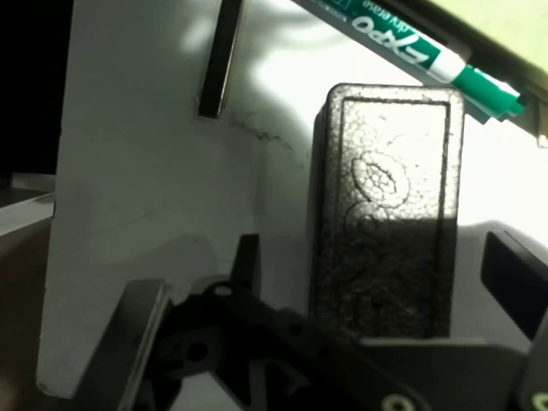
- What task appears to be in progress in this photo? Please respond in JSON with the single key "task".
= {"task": "positioning a gripper near a dark rectangular block, possibly to grasp it"}
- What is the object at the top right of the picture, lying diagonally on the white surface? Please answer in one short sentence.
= It is a green Expo dry-erase marker.
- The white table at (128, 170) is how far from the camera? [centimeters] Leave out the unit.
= 19.8
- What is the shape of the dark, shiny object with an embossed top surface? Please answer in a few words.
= A rectangular block
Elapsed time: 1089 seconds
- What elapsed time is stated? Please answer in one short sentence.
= The stated elapsed time is 1089 seconds.
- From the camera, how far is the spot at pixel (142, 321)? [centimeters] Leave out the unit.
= 10.1
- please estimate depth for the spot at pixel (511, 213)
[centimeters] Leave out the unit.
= 16.2
